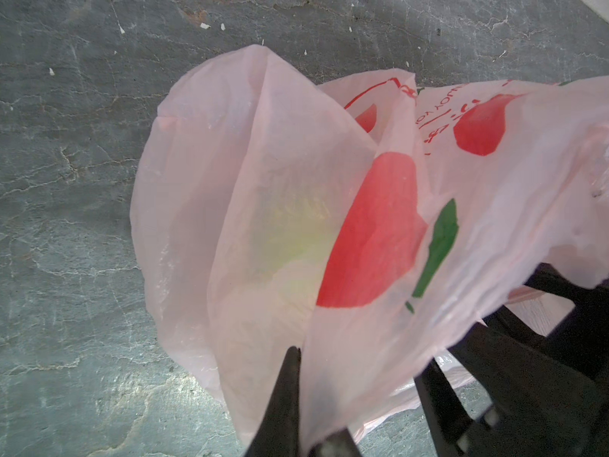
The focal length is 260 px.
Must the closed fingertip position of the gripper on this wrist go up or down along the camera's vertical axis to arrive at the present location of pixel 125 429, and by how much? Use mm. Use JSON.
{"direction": "down", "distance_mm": 83}

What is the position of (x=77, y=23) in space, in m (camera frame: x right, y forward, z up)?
(-0.158, 0.171, 0.134)

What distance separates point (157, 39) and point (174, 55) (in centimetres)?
1.5

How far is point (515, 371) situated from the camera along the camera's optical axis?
8.0 centimetres

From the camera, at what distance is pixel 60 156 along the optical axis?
0.553 feet

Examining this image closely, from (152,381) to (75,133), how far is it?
6.71 inches

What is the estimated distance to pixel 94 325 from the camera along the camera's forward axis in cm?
17.6

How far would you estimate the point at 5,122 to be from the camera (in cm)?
15.9

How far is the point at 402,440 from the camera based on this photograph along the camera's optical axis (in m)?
0.263

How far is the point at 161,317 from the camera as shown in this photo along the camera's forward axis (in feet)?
0.605

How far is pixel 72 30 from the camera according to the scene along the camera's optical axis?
17.0 cm

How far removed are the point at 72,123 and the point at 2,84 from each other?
0.042 metres

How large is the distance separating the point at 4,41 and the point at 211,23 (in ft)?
0.435

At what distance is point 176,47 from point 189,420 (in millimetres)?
265

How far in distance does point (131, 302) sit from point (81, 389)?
5.7cm

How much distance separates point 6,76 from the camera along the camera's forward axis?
158mm

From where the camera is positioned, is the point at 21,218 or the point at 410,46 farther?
the point at 410,46

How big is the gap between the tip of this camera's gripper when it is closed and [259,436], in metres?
0.034

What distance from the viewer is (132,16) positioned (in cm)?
18.2

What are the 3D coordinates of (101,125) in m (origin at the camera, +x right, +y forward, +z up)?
(-0.143, 0.176, 0.068)

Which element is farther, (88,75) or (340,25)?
(340,25)

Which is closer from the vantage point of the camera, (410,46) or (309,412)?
(309,412)

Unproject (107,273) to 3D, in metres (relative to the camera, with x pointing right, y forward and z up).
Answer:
(-0.137, 0.178, -0.029)

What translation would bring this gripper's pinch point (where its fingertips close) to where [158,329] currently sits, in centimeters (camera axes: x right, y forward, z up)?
(-10.4, 9.1, -2.1)

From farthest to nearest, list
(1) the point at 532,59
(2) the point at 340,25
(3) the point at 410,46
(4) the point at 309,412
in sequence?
(1) the point at 532,59, (3) the point at 410,46, (2) the point at 340,25, (4) the point at 309,412

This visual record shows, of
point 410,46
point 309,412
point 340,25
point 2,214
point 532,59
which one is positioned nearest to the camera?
point 309,412

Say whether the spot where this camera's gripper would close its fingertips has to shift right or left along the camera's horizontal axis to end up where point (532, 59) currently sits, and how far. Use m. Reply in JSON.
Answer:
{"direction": "right", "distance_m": 0.321}
